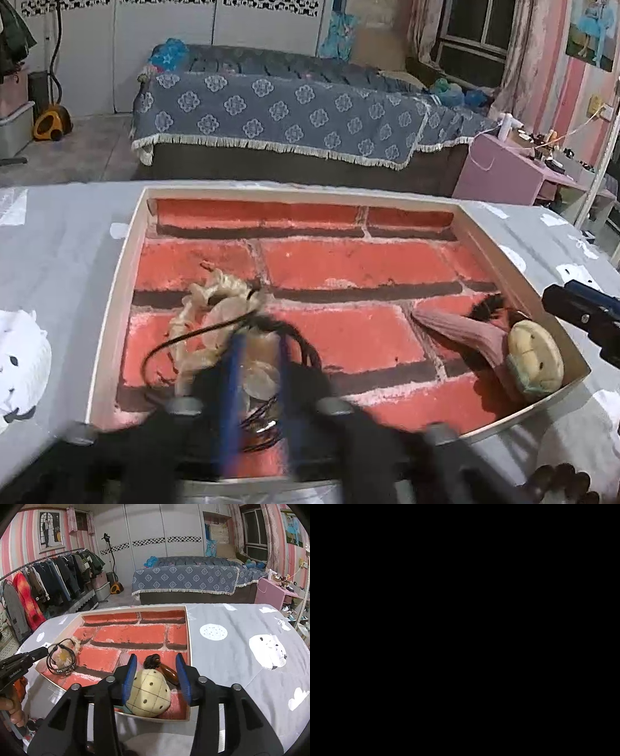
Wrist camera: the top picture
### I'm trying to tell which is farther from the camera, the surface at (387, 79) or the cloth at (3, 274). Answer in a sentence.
Of the two, the surface at (387, 79) and the cloth at (3, 274), the farther is the surface at (387, 79).

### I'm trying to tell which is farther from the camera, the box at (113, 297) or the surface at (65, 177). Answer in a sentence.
Of the two, the box at (113, 297) and the surface at (65, 177), the farther is the surface at (65, 177).

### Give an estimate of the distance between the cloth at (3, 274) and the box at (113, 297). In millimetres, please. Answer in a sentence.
In the real scene, the cloth at (3, 274) and the box at (113, 297) are separated by 125 millimetres, point to point.

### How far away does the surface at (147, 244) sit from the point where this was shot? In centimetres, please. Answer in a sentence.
Relative to the camera, the surface at (147, 244) sits at a depth of 26.1 centimetres.

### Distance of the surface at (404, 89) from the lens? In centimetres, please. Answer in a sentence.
The surface at (404, 89) lies at roughly 237.6 centimetres from the camera.

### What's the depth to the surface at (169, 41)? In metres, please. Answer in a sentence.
From the viewpoint of this photo, the surface at (169, 41) is 2.291 metres away.

